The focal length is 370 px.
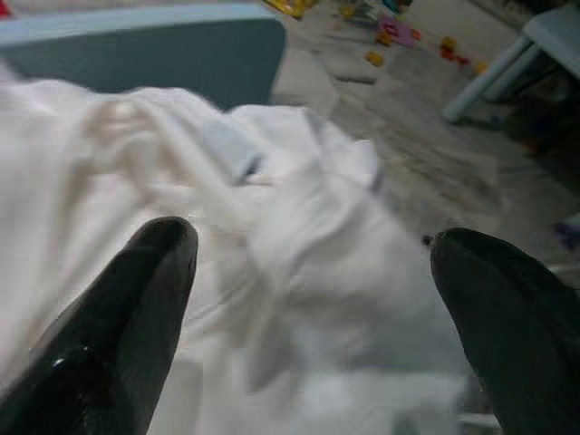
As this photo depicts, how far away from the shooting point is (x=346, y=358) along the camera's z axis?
138 mm

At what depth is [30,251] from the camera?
0.448 ft

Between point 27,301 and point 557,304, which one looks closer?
point 557,304

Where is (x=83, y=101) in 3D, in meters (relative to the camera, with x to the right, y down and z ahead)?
(-0.100, -0.056, 0.174)

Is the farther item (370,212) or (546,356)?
(370,212)

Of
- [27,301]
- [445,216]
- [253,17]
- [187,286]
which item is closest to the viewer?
[187,286]

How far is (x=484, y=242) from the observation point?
0.282ft

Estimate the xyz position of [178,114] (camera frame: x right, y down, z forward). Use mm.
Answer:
(-58, -52, 186)

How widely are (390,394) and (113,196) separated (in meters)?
0.137

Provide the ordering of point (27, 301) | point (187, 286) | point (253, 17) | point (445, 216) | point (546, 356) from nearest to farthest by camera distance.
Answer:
point (546, 356)
point (187, 286)
point (27, 301)
point (253, 17)
point (445, 216)

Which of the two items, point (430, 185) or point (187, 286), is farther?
point (430, 185)

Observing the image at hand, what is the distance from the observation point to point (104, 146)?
6.31 inches

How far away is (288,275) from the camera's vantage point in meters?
0.130

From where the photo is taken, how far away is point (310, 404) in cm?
13.2

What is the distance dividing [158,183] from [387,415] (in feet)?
0.433

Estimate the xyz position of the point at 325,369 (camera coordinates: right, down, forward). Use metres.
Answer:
(0.012, 0.056, 0.135)

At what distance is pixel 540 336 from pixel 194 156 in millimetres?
146

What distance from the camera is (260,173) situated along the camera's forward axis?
0.576 feet

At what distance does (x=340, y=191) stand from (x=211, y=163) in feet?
0.201

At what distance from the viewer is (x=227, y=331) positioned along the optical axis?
134 millimetres

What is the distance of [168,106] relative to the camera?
189 millimetres

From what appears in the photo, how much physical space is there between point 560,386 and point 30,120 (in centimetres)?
19.8
